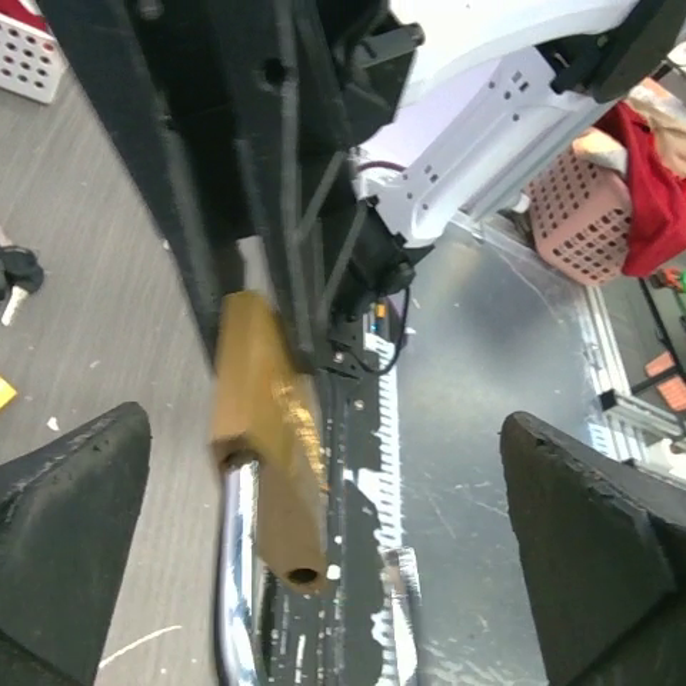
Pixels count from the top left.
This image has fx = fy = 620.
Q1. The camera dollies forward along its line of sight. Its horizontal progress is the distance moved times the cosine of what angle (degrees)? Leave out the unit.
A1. 43

